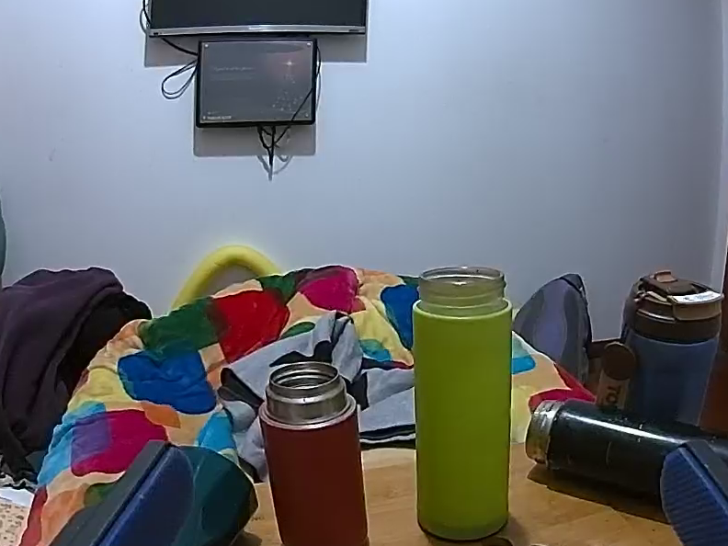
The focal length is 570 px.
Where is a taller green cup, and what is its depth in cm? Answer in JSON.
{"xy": [461, 315], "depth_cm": 33.1}
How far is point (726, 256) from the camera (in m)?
2.487
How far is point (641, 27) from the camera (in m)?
2.161
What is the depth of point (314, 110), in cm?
182.9
